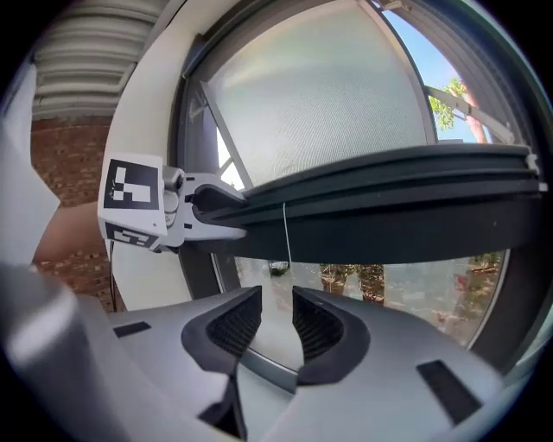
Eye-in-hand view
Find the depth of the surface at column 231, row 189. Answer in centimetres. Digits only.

19.8

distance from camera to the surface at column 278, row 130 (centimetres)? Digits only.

46.3

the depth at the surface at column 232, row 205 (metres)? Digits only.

0.214

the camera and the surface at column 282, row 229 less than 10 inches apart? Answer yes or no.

Yes

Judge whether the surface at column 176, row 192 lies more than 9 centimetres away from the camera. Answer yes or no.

Yes

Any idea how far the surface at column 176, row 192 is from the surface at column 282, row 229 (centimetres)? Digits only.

15.8

